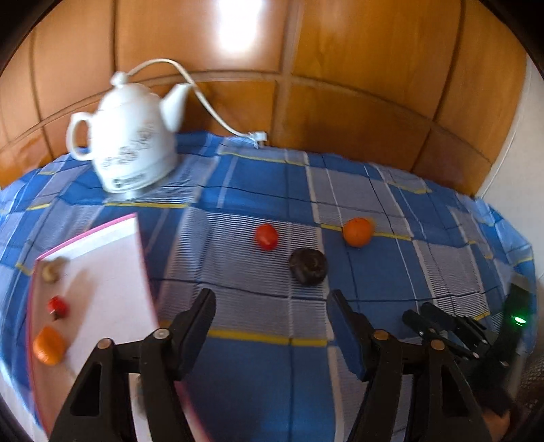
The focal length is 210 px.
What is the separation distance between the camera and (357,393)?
0.458 feet

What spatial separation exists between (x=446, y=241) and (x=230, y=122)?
19.97 inches

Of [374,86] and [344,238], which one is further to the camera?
[374,86]

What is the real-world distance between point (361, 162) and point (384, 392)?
476mm

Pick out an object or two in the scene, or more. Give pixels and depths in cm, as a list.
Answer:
- red tomato [266, 237]: 22.9 cm
- white electric kettle [129, 143]: 21.8 cm
- dark round fruit [308, 265]: 20.6 cm

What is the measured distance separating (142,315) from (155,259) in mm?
68

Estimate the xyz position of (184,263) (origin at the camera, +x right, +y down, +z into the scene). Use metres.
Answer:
(-0.092, 0.029, 0.210)

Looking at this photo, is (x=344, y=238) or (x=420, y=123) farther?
(x=420, y=123)

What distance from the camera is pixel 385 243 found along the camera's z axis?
0.28 metres

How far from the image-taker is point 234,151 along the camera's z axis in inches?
15.03

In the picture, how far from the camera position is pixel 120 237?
8.61 inches

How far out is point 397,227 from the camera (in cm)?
30.1

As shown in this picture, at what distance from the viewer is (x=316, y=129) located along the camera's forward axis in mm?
406

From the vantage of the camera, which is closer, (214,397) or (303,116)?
(214,397)

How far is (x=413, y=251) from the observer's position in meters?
0.27

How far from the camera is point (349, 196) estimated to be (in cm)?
33.6

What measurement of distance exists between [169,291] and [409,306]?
0.28 metres

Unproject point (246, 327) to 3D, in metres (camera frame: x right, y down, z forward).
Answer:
(-0.022, 0.082, 0.176)
